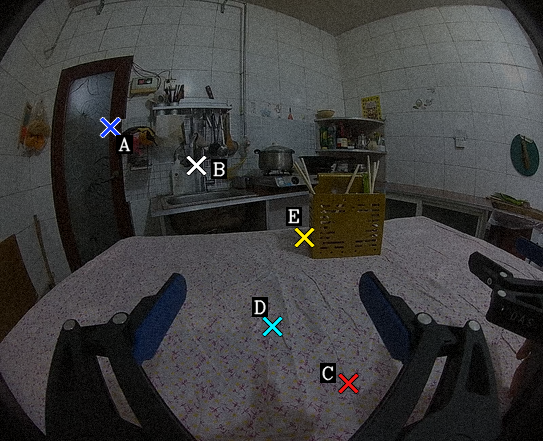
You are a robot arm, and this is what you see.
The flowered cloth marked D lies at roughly 22.8 cm from the camera.
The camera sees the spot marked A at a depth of 104.8 cm.
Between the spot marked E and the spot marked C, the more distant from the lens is the spot marked E.
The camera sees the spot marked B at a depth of 143.5 cm.
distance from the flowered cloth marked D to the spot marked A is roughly 158.4 cm
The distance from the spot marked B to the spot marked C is 152.9 cm.
